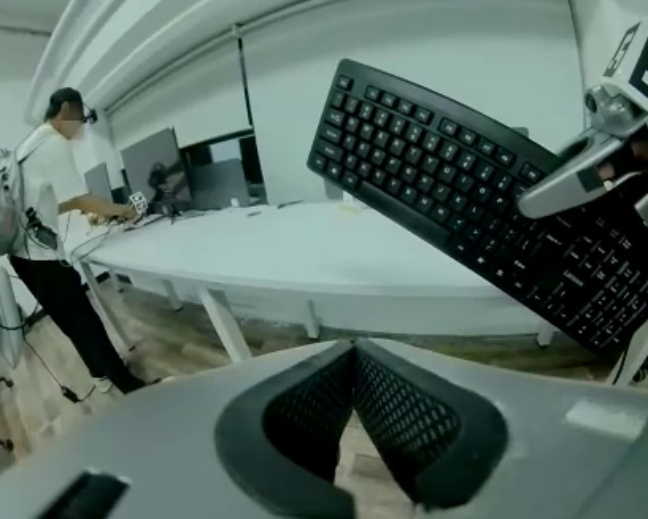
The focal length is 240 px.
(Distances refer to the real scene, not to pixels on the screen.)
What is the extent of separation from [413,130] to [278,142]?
124.9 centimetres

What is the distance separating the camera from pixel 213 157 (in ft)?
5.151

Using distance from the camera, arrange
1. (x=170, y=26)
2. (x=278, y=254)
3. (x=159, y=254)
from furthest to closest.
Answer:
(x=170, y=26) → (x=159, y=254) → (x=278, y=254)

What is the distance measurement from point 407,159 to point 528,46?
1220 mm

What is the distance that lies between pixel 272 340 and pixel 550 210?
149.3 cm

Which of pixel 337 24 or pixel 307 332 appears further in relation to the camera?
pixel 307 332

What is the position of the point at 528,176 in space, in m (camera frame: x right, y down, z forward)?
(0.177, -0.066, 0.156)

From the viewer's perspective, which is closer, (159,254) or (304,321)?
(159,254)

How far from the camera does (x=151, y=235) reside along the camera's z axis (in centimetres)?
102.8

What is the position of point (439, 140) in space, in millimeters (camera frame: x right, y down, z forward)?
(105, -108, 186)

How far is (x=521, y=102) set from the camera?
2.335ft

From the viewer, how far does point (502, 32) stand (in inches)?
23.19

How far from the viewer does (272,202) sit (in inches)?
57.65

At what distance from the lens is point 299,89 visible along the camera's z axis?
3.538 ft

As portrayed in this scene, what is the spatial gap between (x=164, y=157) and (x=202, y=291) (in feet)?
2.762

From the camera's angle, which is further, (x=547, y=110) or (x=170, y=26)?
(x=170, y=26)

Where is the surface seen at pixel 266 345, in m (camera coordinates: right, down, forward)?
(-0.345, 0.511, 1.425)

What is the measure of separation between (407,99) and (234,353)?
85.9 centimetres

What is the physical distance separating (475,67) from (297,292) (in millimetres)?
1186

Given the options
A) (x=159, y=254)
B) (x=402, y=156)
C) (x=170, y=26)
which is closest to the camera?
(x=402, y=156)

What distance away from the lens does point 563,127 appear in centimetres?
67.5

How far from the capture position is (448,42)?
2.338 ft

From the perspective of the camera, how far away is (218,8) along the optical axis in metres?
0.812
